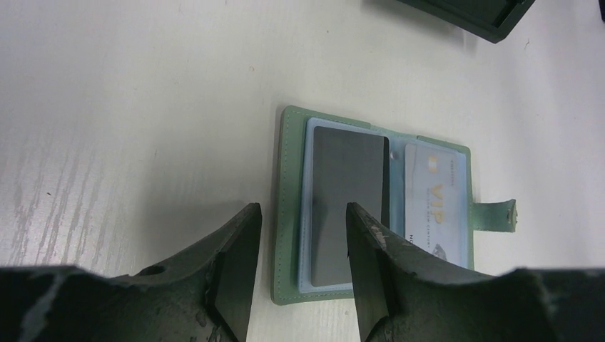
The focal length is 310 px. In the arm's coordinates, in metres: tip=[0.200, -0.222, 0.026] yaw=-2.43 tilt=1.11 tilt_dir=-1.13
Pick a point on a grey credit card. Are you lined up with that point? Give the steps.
Grey credit card: pixel (349, 152)
Where the gripper would land, going straight down: (292, 211)
Gap right in the image ≈ 0.034 m
Gap up in the image ≈ 0.034 m
Image right, in the arm's axes = (cos(yaw), sin(yaw)) = (cos(-2.43), sin(-2.43)) = (-0.757, -0.653)
Image up, in the arm's axes = (-sin(yaw), cos(yaw)) = (0.653, -0.757)
Move = gap right · image right + gap up · image up = 0.034 · (-0.757, -0.653) + 0.034 · (0.653, -0.757) = (-0.004, -0.048) m
New position = tip + move = (0.200, -0.222) + (-0.004, -0.048) = (0.196, -0.270) m
Distance to move = √((-0.004)² + (-0.048)²) = 0.048 m
Lined up (within 0.02 m)? 0.048 ≥ 0.02, so no
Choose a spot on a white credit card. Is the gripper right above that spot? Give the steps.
White credit card: pixel (435, 185)
Where the gripper would land, going straight down: (292, 211)
Gap right in the image ≈ 0.103 m
Gap up in the image ≈ 0.018 m
Image right, in the arm's axes = (cos(yaw), sin(yaw)) = (cos(-2.43), sin(-2.43)) = (-0.757, -0.653)
Image up, in the arm's axes = (-sin(yaw), cos(yaw)) = (0.653, -0.757)
Move = gap right · image right + gap up · image up = 0.103 · (-0.757, -0.653) + 0.018 · (0.653, -0.757) = (-0.066, -0.081) m
New position = tip + move = (0.200, -0.222) + (-0.066, -0.081) = (0.134, -0.303) m
Distance to move = √((-0.066)² + (-0.081)²) = 0.104 m
Lined up (within 0.02 m)? 0.104 ≥ 0.02, so no
